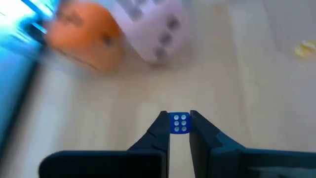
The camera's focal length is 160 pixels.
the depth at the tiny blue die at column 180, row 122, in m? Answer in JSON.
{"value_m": 0.097}
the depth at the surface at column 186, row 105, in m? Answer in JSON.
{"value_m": 0.205}
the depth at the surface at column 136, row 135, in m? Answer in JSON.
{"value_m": 0.211}
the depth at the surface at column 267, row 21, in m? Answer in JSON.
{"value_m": 0.215}
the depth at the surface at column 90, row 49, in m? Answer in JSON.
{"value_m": 0.220}
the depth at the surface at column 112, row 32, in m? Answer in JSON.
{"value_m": 0.240}
